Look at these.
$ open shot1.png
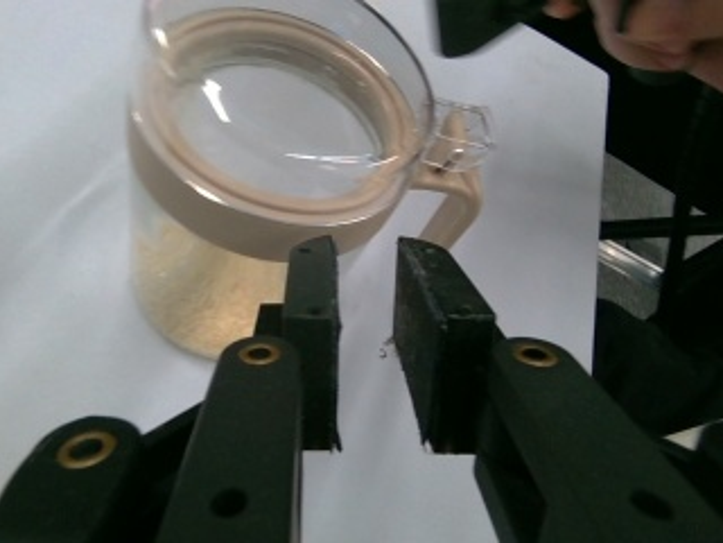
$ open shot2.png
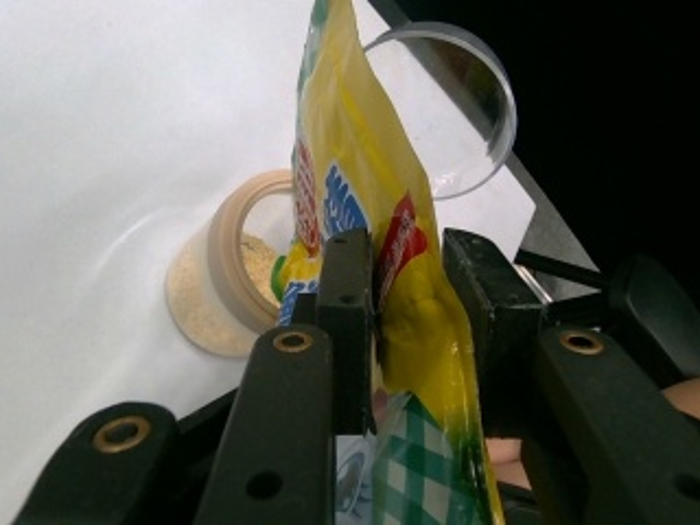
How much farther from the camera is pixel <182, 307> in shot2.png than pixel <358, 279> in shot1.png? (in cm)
3.6
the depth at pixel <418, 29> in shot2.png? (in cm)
18.1
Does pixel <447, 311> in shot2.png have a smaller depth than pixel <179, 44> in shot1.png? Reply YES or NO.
YES
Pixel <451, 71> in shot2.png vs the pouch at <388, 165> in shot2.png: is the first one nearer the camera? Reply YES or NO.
NO
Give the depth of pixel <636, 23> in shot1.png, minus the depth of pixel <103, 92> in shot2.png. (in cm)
-10.6
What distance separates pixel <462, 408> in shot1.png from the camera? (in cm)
8.1
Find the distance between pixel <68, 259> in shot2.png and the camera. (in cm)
24.8
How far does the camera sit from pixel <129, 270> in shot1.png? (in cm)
18.7
